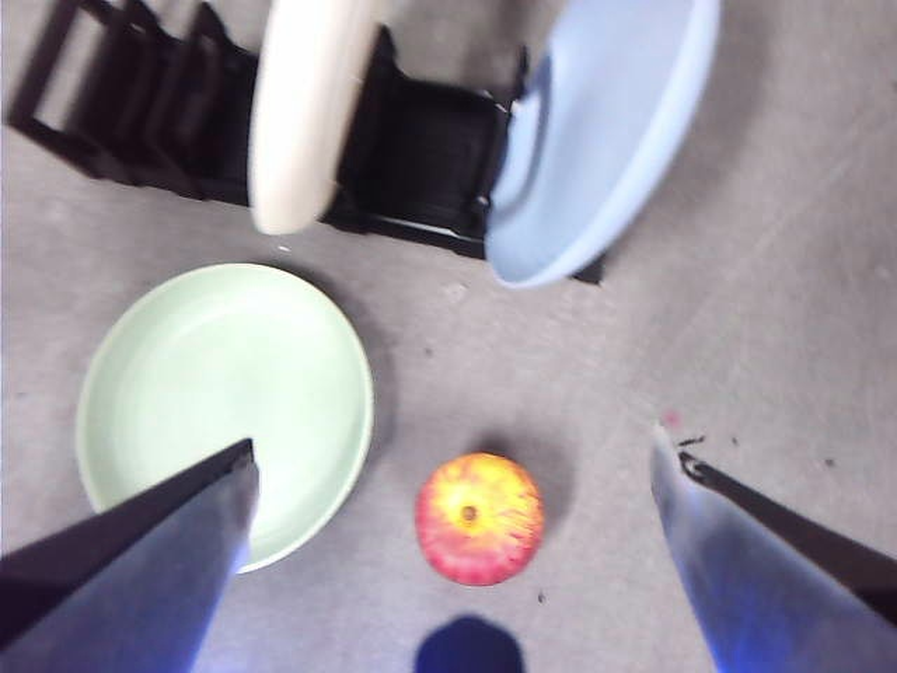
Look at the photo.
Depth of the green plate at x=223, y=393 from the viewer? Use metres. The estimated depth of the green plate from the camera is 0.434 meters.
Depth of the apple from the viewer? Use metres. The estimated depth of the apple from the camera is 0.333 meters.
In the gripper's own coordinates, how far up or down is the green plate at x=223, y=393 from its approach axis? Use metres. In the gripper's own frame, the vertical correction needed to align with the green plate at x=223, y=393 is 0.122 meters down.
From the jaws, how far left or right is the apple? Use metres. The left/right gap between the gripper fingers and the apple measures 0.011 meters to the right.
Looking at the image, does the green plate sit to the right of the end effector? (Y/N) N
